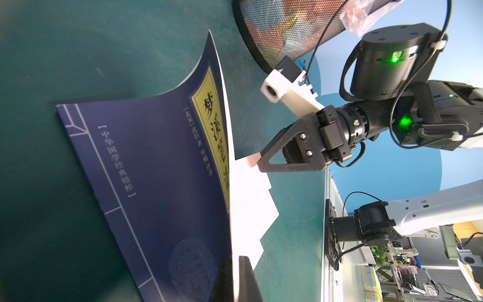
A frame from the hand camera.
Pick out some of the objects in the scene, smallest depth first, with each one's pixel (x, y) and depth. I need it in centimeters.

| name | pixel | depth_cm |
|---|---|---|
| pink plastic bag | [354, 16] | 29.6 |
| black mesh basket | [271, 30] | 33.5 |

